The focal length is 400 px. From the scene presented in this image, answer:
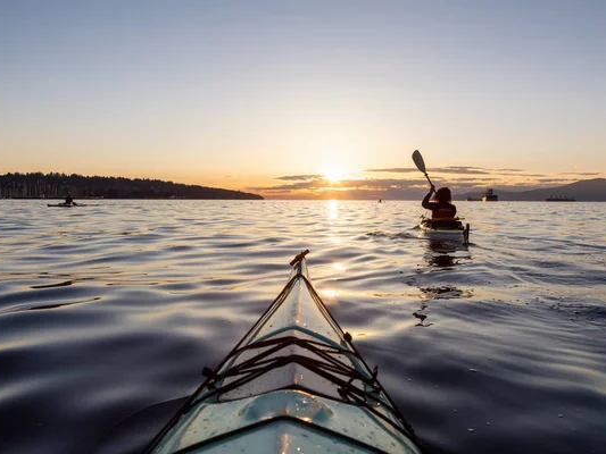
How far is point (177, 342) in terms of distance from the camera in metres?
5.73

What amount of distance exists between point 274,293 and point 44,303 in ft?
14.1

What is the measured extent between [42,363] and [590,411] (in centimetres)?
603

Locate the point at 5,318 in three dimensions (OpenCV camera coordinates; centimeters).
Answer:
(-485, 149, 665)

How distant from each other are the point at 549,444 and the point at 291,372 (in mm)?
2395

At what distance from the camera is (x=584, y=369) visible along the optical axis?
4808mm

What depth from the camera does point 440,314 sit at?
7.12 m

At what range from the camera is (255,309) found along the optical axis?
7398 mm

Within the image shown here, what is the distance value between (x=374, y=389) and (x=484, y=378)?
2.21 metres

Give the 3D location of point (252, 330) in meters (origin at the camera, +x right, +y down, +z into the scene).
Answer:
(-0.52, 1.08, 4.20)

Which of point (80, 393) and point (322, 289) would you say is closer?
point (80, 393)

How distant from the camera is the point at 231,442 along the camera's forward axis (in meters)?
2.09

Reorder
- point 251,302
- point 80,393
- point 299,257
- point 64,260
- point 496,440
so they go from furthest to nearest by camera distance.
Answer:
point 64,260
point 251,302
point 299,257
point 80,393
point 496,440

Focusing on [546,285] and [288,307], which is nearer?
[288,307]

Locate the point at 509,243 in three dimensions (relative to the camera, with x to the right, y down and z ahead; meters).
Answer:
(9.20, 0.74, 17.85)

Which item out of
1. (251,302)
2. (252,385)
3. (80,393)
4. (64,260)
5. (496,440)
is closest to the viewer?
(252,385)

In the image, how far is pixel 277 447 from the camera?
1897mm

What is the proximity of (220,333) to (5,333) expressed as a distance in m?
3.10

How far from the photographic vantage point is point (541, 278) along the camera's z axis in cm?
1023

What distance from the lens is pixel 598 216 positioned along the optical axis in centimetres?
4455

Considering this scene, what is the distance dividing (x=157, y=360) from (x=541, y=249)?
51.2ft

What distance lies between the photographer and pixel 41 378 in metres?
4.56

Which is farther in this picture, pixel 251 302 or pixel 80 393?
pixel 251 302
